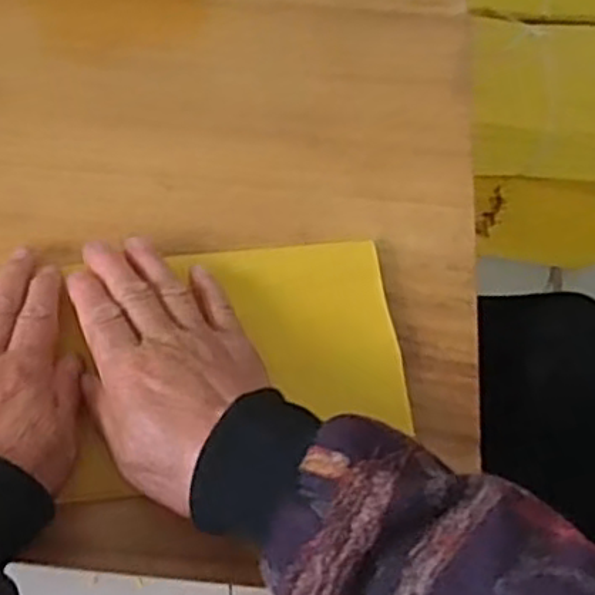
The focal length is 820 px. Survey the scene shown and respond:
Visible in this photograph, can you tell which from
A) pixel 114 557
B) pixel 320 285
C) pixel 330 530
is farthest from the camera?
pixel 320 285

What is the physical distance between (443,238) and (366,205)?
0.048 m

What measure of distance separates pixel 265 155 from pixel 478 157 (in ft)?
1.283

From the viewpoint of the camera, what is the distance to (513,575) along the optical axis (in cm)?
30.5

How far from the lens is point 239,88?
1.639 feet

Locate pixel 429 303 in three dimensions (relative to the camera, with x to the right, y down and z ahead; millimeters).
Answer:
(72, 3, 462)

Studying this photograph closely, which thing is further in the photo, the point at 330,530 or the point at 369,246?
the point at 369,246

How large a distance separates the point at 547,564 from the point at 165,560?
184 millimetres

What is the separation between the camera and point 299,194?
0.477 meters

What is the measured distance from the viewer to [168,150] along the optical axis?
0.480 meters

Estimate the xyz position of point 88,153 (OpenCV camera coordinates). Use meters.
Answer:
(-0.123, -0.086, 0.475)

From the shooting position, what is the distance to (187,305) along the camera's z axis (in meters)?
0.409

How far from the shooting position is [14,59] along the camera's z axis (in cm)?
49.4

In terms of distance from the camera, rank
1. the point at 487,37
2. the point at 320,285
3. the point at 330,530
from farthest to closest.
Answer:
the point at 487,37 → the point at 320,285 → the point at 330,530

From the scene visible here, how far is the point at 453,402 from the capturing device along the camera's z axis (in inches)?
17.44

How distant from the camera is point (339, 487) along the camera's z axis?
319mm

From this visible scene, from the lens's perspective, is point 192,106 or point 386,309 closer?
point 386,309

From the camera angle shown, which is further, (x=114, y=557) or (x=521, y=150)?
(x=521, y=150)

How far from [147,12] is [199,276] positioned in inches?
7.85

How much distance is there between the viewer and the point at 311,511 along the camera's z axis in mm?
317

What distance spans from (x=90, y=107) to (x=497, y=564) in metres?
0.341

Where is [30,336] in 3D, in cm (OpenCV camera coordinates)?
(-12.9, 1.9, 39.0)

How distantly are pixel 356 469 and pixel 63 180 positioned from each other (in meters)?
0.251
